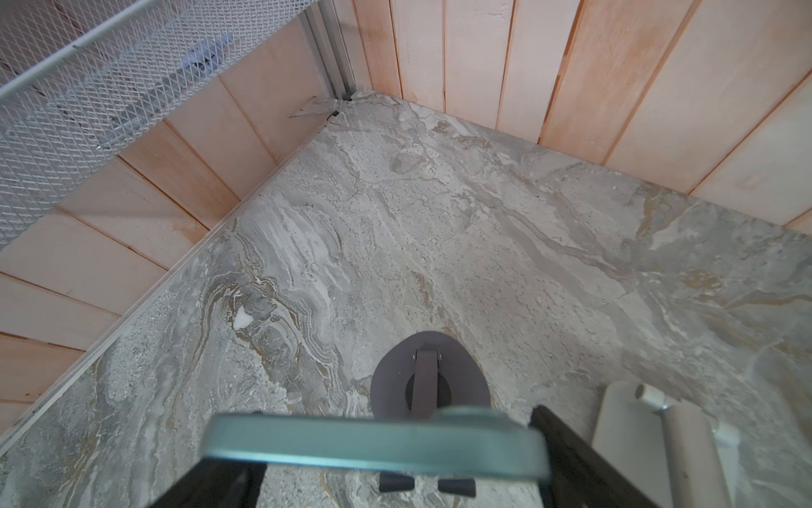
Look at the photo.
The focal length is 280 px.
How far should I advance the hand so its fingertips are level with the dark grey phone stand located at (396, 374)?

About 98 mm.

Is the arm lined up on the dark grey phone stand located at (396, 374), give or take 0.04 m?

Nope.

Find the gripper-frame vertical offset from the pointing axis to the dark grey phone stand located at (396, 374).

Down 81 mm.

